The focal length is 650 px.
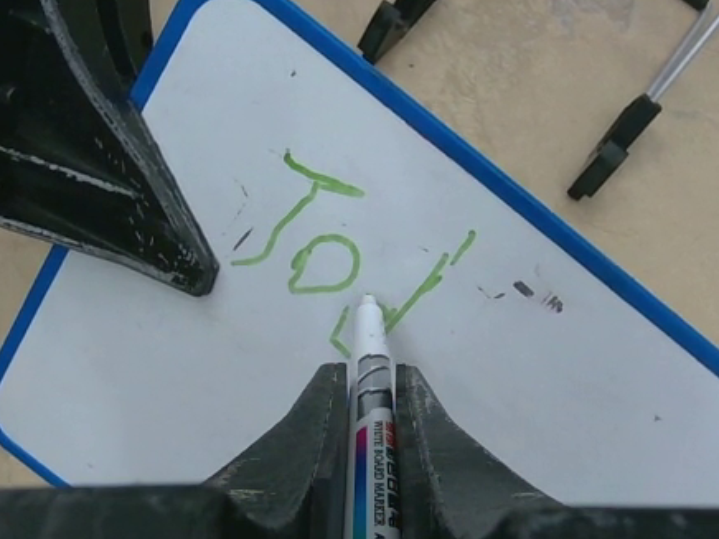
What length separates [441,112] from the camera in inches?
15.64

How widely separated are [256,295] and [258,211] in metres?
0.027

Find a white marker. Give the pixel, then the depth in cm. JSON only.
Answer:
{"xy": [376, 457], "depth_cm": 11.8}

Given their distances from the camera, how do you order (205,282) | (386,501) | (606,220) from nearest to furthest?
(386,501) → (205,282) → (606,220)

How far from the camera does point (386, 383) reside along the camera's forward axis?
0.141 m

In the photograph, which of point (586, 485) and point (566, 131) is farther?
point (566, 131)

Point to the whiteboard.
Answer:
[630, 407]

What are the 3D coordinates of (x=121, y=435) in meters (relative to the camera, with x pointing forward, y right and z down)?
(0.226, -0.083, 0.059)

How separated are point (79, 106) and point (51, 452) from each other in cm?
12.6

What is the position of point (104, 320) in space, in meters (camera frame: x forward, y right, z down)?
(0.223, -0.087, 0.018)

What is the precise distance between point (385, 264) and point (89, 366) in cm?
11.3

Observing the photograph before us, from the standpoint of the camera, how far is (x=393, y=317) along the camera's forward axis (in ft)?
0.638

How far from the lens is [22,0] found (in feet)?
0.598

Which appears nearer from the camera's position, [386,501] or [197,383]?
[386,501]

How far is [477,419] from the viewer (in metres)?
0.193

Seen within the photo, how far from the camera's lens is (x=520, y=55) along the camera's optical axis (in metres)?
0.409

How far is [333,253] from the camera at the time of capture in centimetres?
19.6

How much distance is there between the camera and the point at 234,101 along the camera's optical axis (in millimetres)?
194
